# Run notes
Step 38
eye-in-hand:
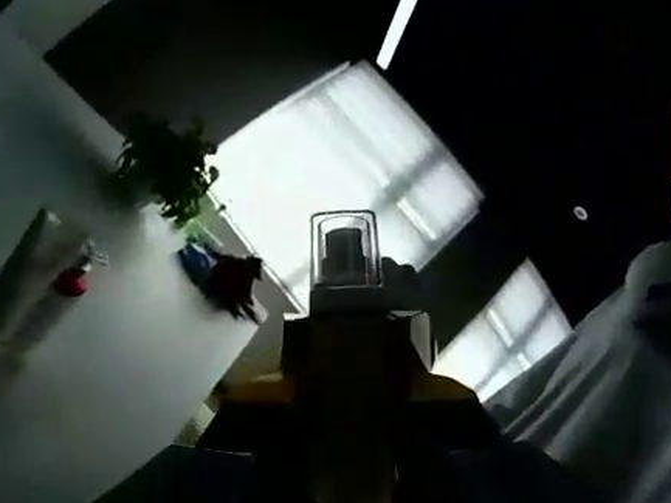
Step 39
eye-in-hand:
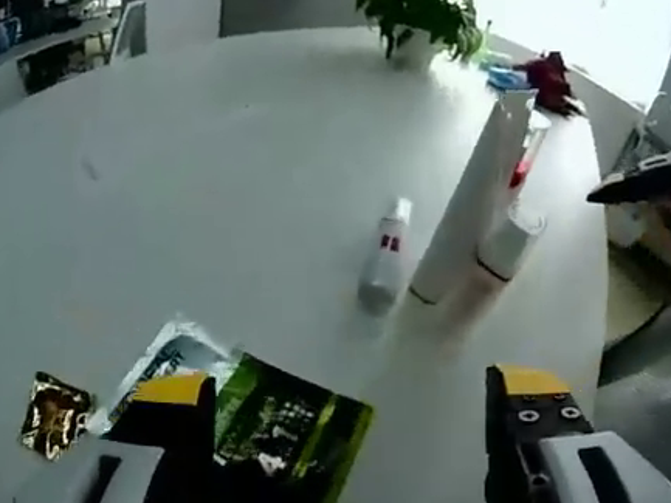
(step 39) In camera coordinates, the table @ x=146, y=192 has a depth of 1.0 feet.
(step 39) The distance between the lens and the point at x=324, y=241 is 1.0 feet.
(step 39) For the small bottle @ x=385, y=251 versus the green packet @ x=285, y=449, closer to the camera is the green packet.
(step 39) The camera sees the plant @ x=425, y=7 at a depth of 2.2 feet.
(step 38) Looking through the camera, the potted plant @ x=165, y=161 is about 2.9 feet away.
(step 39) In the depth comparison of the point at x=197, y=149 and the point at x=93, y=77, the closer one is the point at x=197, y=149.
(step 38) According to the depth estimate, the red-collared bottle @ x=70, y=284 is 0.7 feet from the camera.
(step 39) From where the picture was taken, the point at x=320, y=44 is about 3.0 feet away.
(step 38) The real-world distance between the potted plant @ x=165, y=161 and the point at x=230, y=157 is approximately 5.6 feet.
